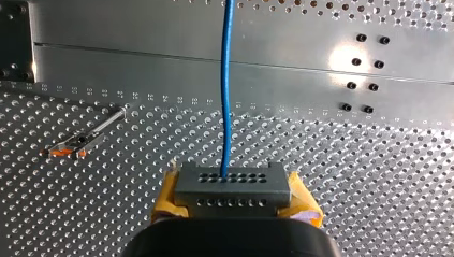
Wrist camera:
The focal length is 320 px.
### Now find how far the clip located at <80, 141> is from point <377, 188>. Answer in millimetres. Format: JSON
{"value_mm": 407}

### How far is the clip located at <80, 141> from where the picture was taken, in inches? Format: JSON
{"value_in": 12.8}

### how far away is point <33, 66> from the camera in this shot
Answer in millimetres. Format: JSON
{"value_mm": 422}

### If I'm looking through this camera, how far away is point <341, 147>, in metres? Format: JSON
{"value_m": 0.459}

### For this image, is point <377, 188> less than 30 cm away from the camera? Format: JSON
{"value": false}

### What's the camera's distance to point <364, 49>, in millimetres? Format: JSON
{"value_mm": 421}

